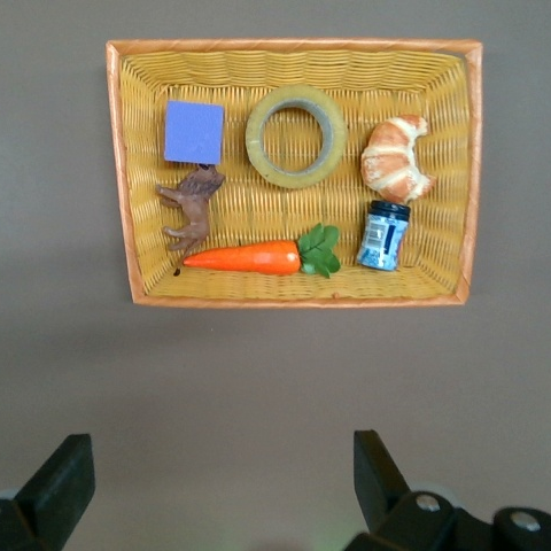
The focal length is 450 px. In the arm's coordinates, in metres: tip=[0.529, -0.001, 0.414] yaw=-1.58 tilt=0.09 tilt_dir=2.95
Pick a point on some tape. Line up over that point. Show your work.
Tape: at (301, 96)
Where the gripper would land: (247, 261)
Gap right in the picture: about 0.063 m
Gap up in the picture: about 0.186 m
Picture right, in the arm's axes = (cos(yaw), sin(yaw)) = (cos(-1.58), sin(-1.58)) = (-0.009, -1.000)
Picture up, in the arm's axes = (-sin(yaw), cos(yaw)) = (1.000, -0.009)
Move = gap right * picture right + gap up * picture up = 0.063 * (-0.009, -1.000) + 0.186 * (1.000, -0.009) = (0.185, -0.065) m
Goal = tip + move = (0.529, -0.001) + (0.185, -0.065) = (0.714, -0.066) m
Length of the move = sqrt(0.185^2 + (-0.065)^2) = 0.196 m
Lined up before moving (within 0.02 m)? 0.196 >= 0.02, so no
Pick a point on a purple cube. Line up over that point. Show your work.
Purple cube: at (194, 125)
Where the gripper would land: (247, 261)
Gap right in the picture: about -0.051 m
Gap up in the picture: about 0.154 m
Picture right, in the arm's axes = (cos(yaw), sin(yaw)) = (cos(-1.58), sin(-1.58)) = (-0.009, -1.000)
Picture up, in the arm's axes = (-sin(yaw), cos(yaw)) = (1.000, -0.009)
Move = gap right * picture right + gap up * picture up = -0.051 * (-0.009, -1.000) + 0.154 * (1.000, -0.009) = (0.154, 0.050) m
Goal = tip + move = (0.529, -0.001) + (0.154, 0.050) = (0.683, 0.049) m
Length of the move = sqrt(0.154^2 + 0.050^2) = 0.162 m
Lined up before moving (within 0.02 m)? 0.162 >= 0.02, so no
